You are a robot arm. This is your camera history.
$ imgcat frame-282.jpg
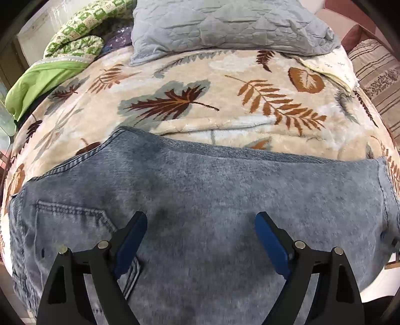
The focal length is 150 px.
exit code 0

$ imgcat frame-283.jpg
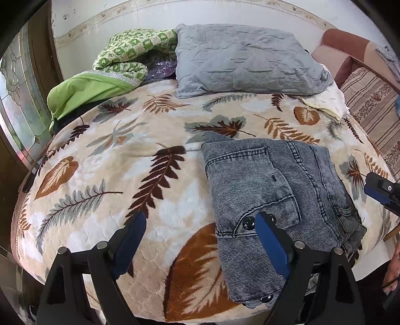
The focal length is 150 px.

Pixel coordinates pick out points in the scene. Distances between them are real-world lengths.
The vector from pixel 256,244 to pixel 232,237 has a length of 1 inch.
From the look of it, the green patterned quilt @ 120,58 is 16 inches from the camera.
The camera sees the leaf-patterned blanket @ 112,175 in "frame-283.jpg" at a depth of 10 inches.
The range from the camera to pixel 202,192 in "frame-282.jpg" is 5 inches.
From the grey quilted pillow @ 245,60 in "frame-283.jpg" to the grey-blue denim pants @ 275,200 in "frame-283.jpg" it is 19 inches.
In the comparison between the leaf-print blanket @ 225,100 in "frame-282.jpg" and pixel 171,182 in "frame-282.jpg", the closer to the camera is pixel 171,182 in "frame-282.jpg".
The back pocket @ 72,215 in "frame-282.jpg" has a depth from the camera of 4 inches.
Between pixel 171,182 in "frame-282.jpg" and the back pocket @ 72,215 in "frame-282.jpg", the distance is 4 inches.
